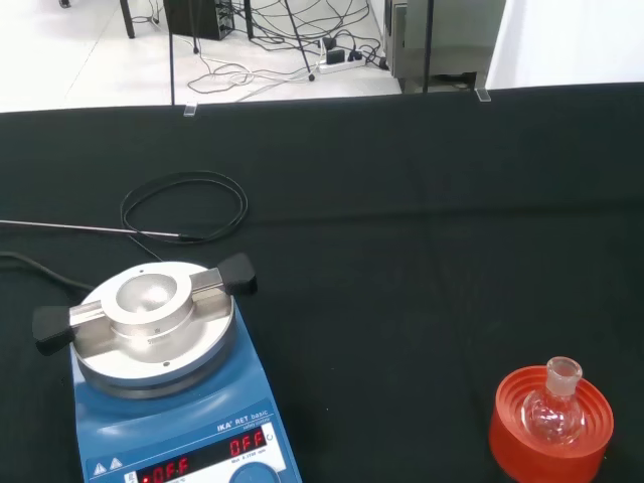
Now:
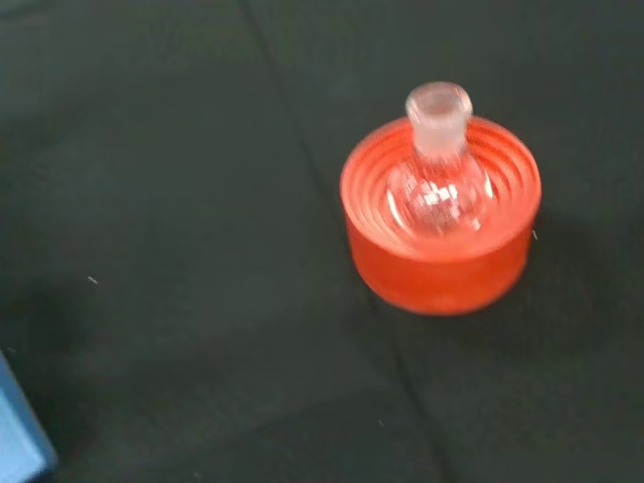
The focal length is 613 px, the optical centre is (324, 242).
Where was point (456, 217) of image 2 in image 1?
[559, 433]
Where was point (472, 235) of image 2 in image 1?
[567, 447]
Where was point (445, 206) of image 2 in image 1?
[554, 425]
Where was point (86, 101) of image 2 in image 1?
[329, 292]
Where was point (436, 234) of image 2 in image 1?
[545, 439]
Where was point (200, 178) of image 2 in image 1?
[396, 361]
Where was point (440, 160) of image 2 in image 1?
[558, 398]
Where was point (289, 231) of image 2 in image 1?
[448, 411]
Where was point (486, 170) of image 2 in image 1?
[583, 411]
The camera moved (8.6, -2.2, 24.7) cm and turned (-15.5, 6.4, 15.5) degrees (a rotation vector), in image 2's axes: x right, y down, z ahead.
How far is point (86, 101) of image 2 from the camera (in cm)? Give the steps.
In image 1: (329, 292)
Lens distortion: small
With the camera's turn undone = (329, 292) rotated by (15.5, -6.4, -15.5) degrees = (251, 133)
Disparity in x = 251 - 86 = 165 px
Pixels from centre = 251 - 324 = -73 px
Depth = (focal length * move right - pixels from centre * move ahead) / disparity = (613 * 8.6 - (-73) * 24.7) / 165 = (5271.8 - (-1803.1)) / 165 = 7074.9 / 165 = 42.9 cm
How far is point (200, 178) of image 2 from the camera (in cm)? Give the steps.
In image 1: (396, 361)
Lens distortion: small
With the camera's turn undone = (396, 361) rotated by (15.5, -6.4, -15.5) degrees = (334, 181)
Disparity in x = 334 - 200 = 134 px
Pixels from centre = 334 - 324 = 10 px
Depth = (focal length * move right - pixels from centre * move ahead) / disparity = (613 * 8.6 - 10 * 24.7) / 134 = (5271.8 - 247) / 134 = 5024.8 / 134 = 37.5 cm
